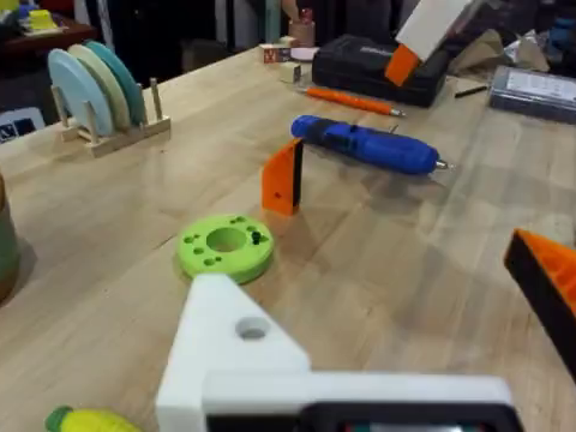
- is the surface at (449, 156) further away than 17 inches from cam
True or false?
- true
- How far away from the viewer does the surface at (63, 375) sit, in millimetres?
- approx. 321 millimetres
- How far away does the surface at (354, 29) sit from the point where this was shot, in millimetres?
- approx. 1696 millimetres
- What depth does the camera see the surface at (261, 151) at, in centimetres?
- approx. 60.7 centimetres
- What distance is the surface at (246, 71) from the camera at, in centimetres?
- approx. 88.4 centimetres
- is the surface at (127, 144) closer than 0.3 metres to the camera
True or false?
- false
